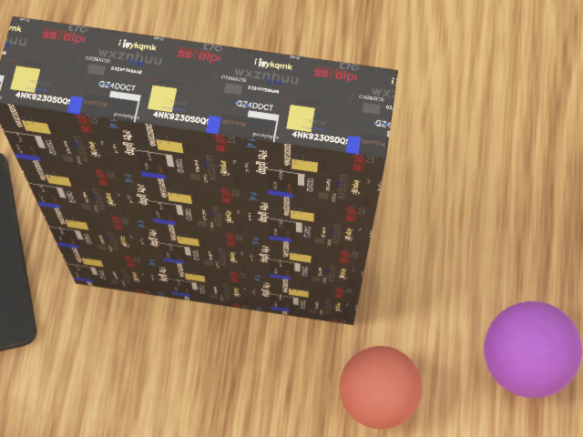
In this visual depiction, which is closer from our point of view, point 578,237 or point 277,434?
point 277,434

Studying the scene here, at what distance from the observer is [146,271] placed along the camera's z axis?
34.02 inches

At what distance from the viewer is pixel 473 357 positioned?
899 millimetres

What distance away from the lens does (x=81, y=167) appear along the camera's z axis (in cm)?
70.7

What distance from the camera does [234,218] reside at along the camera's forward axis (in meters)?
0.744

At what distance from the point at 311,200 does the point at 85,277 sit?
258 millimetres

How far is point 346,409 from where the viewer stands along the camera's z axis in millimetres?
855

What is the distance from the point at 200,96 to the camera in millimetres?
643

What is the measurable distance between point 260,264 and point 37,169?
167mm

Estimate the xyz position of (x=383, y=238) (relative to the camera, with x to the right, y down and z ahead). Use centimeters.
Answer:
(6.8, 1.5, 93.2)

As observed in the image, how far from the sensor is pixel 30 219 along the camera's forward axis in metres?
0.935

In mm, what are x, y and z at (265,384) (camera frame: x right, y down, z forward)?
(-18, 118, 891)

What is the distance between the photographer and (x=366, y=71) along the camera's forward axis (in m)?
0.650

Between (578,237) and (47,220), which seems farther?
(578,237)

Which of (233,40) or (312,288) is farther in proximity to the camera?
(233,40)

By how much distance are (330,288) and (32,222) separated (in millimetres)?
243

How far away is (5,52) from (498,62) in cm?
45.9

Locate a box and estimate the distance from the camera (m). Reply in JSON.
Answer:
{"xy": [199, 165], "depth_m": 0.677}
